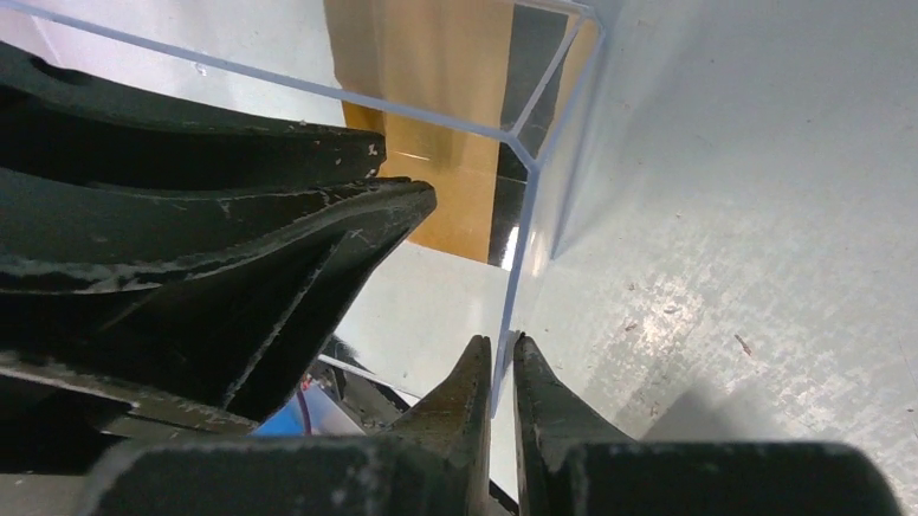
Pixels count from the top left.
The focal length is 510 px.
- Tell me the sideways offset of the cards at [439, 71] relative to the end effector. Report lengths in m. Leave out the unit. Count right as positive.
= -0.017
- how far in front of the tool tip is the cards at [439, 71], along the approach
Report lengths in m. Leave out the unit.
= 0.044
